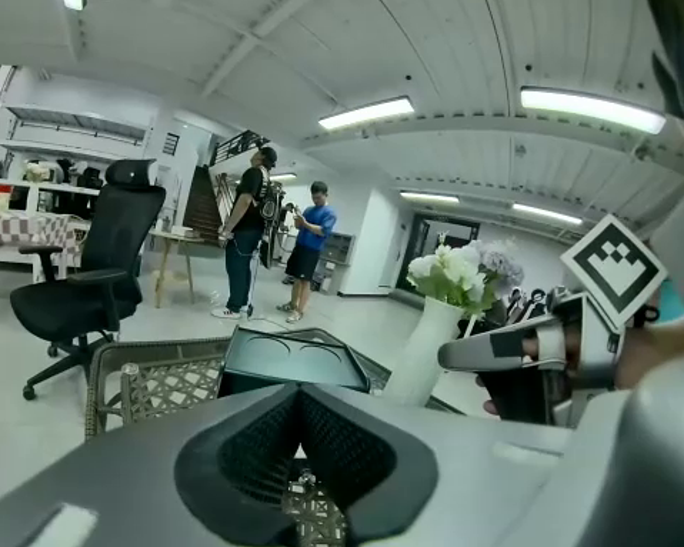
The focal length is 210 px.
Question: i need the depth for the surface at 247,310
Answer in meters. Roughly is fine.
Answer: 2.0

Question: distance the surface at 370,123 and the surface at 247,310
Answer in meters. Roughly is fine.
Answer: 3.1

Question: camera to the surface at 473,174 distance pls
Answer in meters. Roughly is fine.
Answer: 3.5

